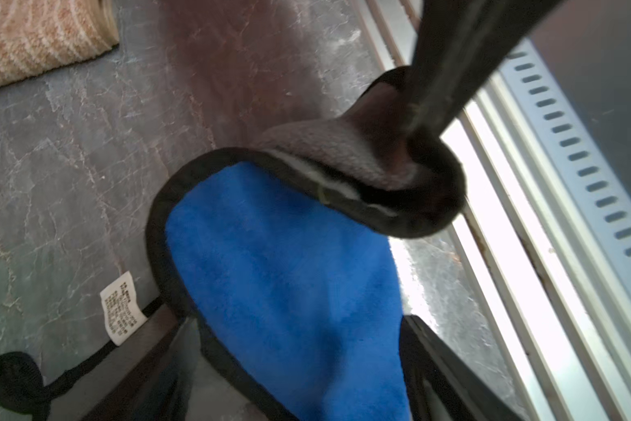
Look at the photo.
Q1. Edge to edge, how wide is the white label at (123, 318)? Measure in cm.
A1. I'd put it at 2.0 cm.

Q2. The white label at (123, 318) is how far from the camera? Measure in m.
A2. Roughly 0.169 m.

